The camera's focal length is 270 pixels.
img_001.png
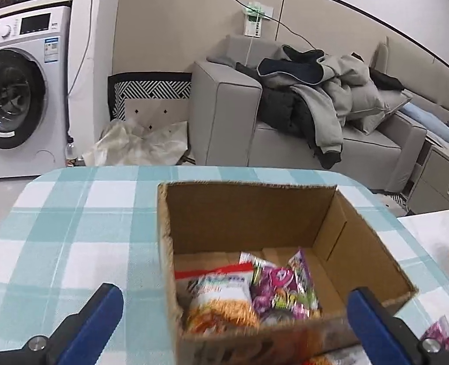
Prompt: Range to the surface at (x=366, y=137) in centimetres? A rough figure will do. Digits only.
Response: 177

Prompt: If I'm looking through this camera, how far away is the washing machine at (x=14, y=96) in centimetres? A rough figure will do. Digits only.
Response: 122

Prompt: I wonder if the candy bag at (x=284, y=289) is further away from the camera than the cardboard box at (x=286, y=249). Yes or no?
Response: No

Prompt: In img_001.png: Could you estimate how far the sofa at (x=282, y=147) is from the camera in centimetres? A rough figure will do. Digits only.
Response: 140

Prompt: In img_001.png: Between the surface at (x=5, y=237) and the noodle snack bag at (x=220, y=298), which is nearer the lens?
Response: noodle snack bag at (x=220, y=298)

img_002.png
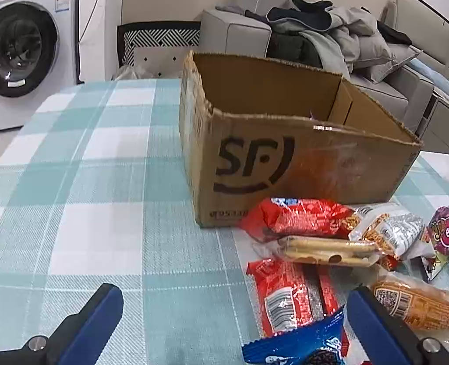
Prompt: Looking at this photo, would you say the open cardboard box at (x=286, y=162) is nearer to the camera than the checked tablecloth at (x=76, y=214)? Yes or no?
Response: Yes

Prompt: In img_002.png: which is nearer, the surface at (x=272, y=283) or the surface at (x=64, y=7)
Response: surface at (x=272, y=283)

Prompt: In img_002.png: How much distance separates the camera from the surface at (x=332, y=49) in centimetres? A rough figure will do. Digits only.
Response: 133

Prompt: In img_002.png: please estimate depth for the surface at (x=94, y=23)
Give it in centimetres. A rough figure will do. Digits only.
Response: 120

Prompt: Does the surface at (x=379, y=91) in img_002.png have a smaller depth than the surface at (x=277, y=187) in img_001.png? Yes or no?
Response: No

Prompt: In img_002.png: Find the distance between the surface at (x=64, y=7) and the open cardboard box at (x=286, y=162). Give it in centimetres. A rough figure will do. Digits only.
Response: 157

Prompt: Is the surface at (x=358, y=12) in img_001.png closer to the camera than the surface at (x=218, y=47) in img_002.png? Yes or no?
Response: No

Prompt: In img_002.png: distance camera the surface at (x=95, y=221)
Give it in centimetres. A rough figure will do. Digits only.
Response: 27

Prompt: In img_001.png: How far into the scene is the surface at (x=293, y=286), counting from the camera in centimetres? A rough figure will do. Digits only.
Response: 29

